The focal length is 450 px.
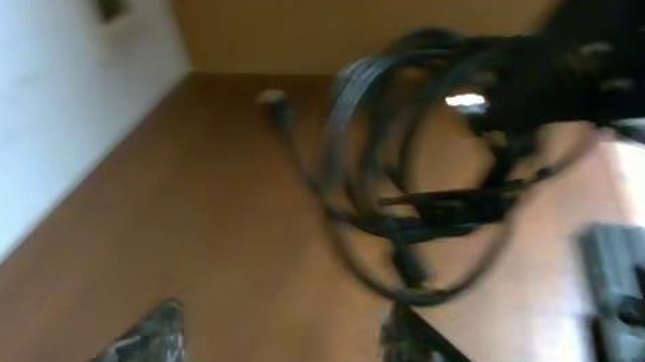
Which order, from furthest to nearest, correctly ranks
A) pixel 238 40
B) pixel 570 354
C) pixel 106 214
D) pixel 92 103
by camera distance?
pixel 238 40, pixel 92 103, pixel 106 214, pixel 570 354

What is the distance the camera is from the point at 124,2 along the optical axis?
77.5 centimetres

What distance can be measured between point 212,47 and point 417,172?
22.02 inches

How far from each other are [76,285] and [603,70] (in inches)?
23.56

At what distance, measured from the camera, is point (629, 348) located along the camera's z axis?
1.346ft

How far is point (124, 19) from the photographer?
0.78m

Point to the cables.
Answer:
(405,154)

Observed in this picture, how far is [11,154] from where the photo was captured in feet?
1.98

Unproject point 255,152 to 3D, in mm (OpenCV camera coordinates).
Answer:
(-112, -47, 737)

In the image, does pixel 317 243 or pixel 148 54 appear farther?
pixel 148 54

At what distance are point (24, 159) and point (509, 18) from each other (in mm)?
797

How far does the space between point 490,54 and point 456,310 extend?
0.34 m

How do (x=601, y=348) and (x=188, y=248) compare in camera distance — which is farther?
(x=188, y=248)

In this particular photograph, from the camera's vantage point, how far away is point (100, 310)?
1.733 ft

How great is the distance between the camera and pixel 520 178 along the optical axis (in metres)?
0.25

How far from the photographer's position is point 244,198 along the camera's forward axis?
0.66 meters

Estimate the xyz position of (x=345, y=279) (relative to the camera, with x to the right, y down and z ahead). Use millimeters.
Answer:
(26, 115, 531)

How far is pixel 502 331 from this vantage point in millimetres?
465
